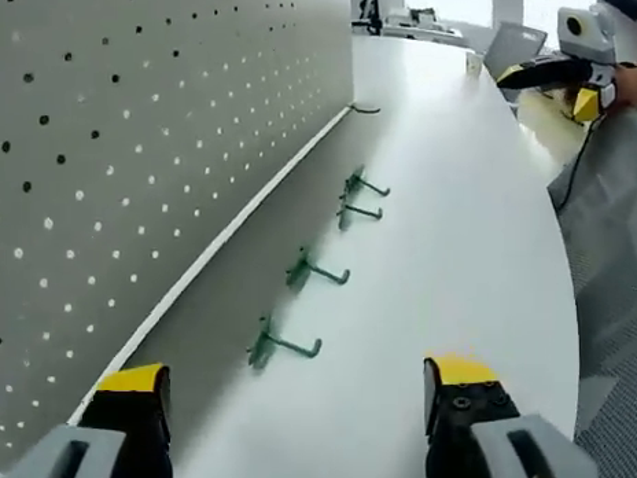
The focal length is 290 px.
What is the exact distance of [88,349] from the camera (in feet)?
0.485

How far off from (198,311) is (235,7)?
0.266 metres

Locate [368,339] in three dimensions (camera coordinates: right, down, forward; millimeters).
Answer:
(37, 73, 199)

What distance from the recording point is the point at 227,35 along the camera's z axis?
191 mm

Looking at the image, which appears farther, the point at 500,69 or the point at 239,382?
the point at 500,69

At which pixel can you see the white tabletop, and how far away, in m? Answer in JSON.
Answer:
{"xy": [456, 253], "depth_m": 0.250}

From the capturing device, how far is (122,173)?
0.152 meters

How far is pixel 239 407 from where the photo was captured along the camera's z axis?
0.541 feet

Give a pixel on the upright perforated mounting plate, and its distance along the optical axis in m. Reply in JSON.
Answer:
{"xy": [99, 102], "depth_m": 0.118}

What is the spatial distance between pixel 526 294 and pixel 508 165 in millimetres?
239

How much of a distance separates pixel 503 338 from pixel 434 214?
148mm

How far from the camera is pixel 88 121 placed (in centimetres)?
11.6

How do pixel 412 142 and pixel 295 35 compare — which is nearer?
pixel 295 35

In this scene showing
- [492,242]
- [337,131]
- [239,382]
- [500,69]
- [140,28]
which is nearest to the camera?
[140,28]

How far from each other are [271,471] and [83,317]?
0.518 feet

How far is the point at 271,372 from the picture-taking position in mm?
183

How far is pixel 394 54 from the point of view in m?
0.986

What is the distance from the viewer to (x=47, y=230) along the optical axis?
0.109 metres

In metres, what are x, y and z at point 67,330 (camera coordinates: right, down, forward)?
(-0.162, 0.062, 0.130)
